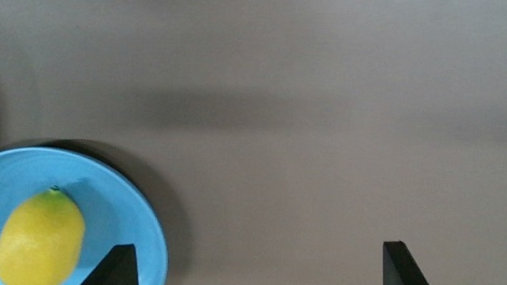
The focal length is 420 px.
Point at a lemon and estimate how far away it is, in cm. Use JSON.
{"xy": [41, 239], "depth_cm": 32.7}
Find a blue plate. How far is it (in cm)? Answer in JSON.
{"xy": [8, 177], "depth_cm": 36.7}
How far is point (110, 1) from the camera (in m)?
0.330
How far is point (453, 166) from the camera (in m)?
0.365
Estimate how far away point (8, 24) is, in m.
0.337
